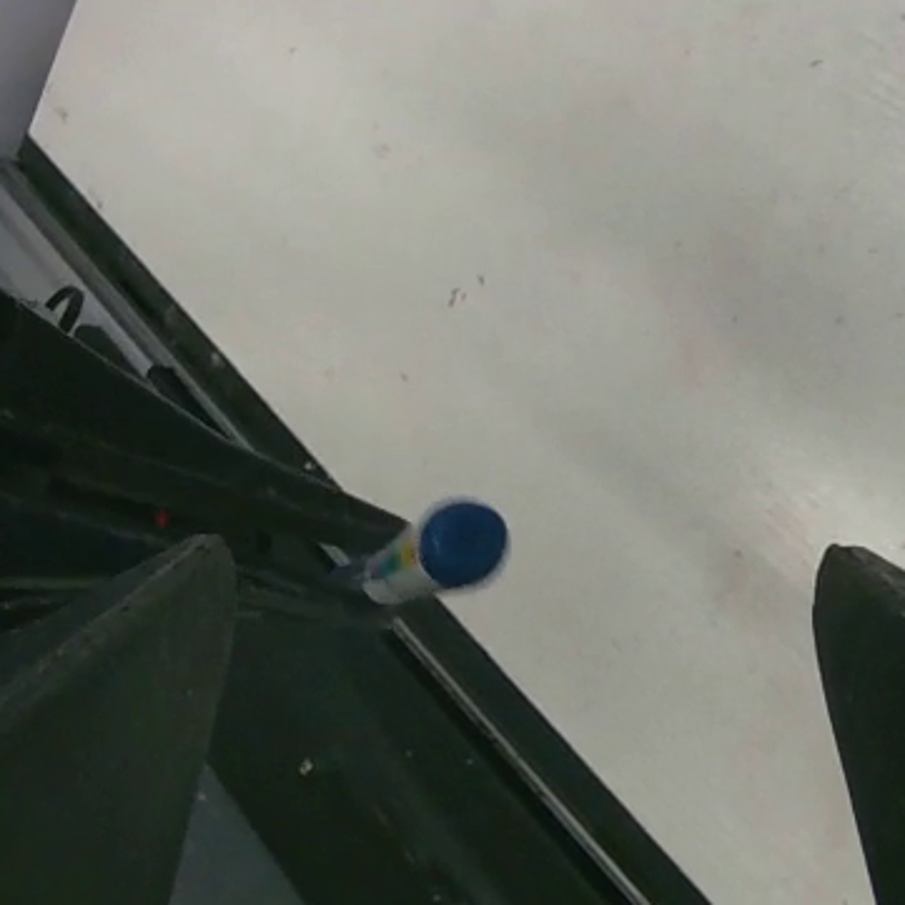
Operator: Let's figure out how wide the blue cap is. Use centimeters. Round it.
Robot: 1cm
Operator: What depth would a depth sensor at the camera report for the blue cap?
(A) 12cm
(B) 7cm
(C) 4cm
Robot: A
